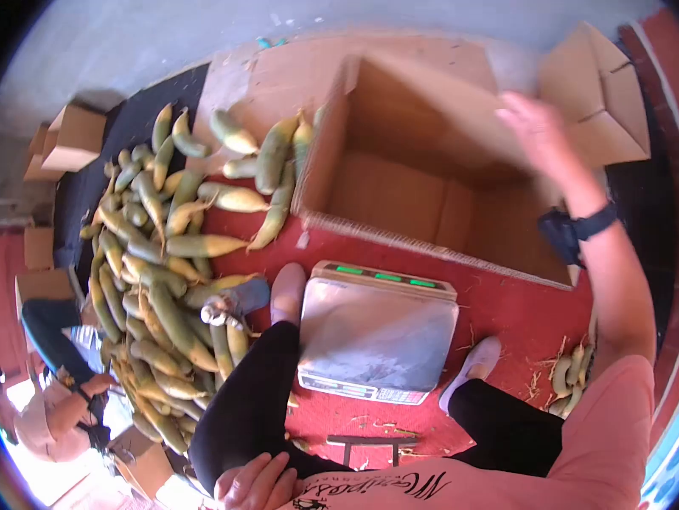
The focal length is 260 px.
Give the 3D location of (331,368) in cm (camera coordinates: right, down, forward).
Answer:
(-2.1, 25.6, 55.1)

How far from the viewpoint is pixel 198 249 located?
23.44 inches

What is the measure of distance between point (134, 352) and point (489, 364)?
3.290ft

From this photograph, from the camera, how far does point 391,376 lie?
0.530m

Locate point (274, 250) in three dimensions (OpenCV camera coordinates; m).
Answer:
(-0.164, -0.012, 0.647)

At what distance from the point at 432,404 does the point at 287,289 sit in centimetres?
52.3

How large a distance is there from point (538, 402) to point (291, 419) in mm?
844

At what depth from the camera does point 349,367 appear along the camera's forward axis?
545 mm

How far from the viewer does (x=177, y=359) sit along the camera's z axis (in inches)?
20.83

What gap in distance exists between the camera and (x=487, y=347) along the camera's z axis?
0.577 m

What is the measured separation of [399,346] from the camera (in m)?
0.527

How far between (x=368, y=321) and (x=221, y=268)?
0.419m

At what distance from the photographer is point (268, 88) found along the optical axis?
62.6cm

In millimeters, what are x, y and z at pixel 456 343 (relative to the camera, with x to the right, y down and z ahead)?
(305, 234, 606)

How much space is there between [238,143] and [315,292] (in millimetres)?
430

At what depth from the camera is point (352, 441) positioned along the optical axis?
26.22 inches

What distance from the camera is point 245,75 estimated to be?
2.074 feet

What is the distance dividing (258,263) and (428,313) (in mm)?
433
